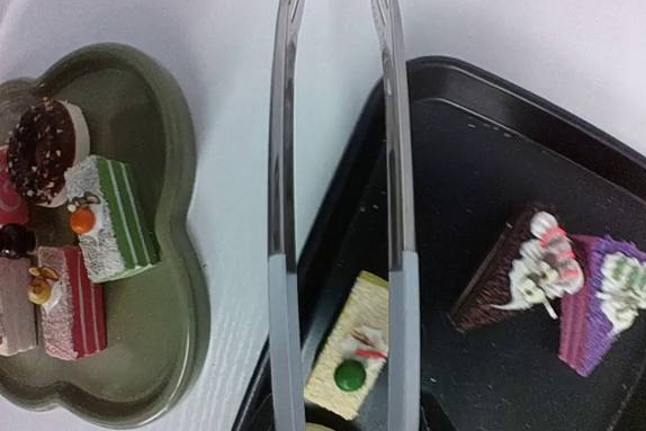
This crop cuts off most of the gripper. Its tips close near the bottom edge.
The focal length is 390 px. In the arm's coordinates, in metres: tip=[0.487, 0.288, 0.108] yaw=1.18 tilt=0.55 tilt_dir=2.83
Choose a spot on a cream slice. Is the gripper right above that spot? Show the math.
Cream slice: at (348, 355)
Where the gripper would land: (358, 347)
Offset right in the picture ≈ -0.004 m
Offset up in the picture ≈ -0.004 m
Picture right, in the arm's axes = (cos(yaw), sin(yaw)) = (cos(1.18), sin(1.18)) = (0.381, 0.925)
Picture up, in the arm's axes = (-sin(yaw), cos(yaw)) = (-0.925, 0.381)
Move = offset right × picture right + offset up × picture up = -0.004 × (0.381, 0.925) + (-0.004) × (-0.925, 0.381) = (0.002, -0.005) m
New position = tip + move = (0.487, 0.288) + (0.002, -0.005) = (0.489, 0.283) m
Distance to move = √(0.002² + (-0.005)²) = 0.005 m
Lined up (within 0.02 m)? 0.005 < 0.02, so yes
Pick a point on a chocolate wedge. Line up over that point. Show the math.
Chocolate wedge: at (517, 272)
Where the gripper would land: (358, 347)
Offset right in the picture ≈ 0.073 m
Offset up in the picture ≈ 0.030 m
Picture right, in the arm's axes = (cos(yaw), sin(yaw)) = (cos(1.18), sin(1.18)) = (0.381, 0.925)
Picture up, in the arm's axes = (-sin(yaw), cos(yaw)) = (-0.925, 0.381)
Move = offset right × picture right + offset up × picture up = 0.073 × (0.381, 0.925) + 0.030 × (-0.925, 0.381) = (0.000, 0.079) m
New position = tip + move = (0.487, 0.288) + (0.000, 0.079) = (0.487, 0.367) m
Distance to move = √(0.000² + 0.079²) = 0.079 m
Lined up before moving (within 0.02 m)? 0.079 ≥ 0.02, so no
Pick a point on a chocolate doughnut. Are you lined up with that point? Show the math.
Chocolate doughnut: at (43, 146)
Where the gripper would land: (358, 347)
Offset right in the picture ≈ -0.188 m
Offset up in the picture ≈ 0.103 m
Picture right, in the arm's axes = (cos(yaw), sin(yaw)) = (cos(1.18), sin(1.18)) = (0.381, 0.925)
Picture up, in the arm's axes = (-sin(yaw), cos(yaw)) = (-0.925, 0.381)
Move = offset right × picture right + offset up × picture up = -0.188 × (0.381, 0.925) + 0.103 × (-0.925, 0.381) = (-0.167, -0.135) m
New position = tip + move = (0.487, 0.288) + (-0.167, -0.135) = (0.320, 0.153) m
Distance to move = √((-0.167)² + (-0.135)²) = 0.215 m
Lined up (within 0.02 m)? 0.215 ≥ 0.02, so no
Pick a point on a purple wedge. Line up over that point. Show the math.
Purple wedge: at (602, 307)
Where the gripper would land: (358, 347)
Offset right in the picture ≈ 0.122 m
Offset up in the picture ≈ 0.009 m
Picture right, in the arm's axes = (cos(yaw), sin(yaw)) = (cos(1.18), sin(1.18)) = (0.381, 0.925)
Picture up, in the arm's axes = (-sin(yaw), cos(yaw)) = (-0.925, 0.381)
Move = offset right × picture right + offset up × picture up = 0.122 × (0.381, 0.925) + 0.009 × (-0.925, 0.381) = (0.038, 0.116) m
New position = tip + move = (0.487, 0.288) + (0.038, 0.116) = (0.525, 0.404) m
Distance to move = √(0.038² + 0.116²) = 0.122 m
Lined up before moving (within 0.02 m)? 0.122 ≥ 0.02, so no
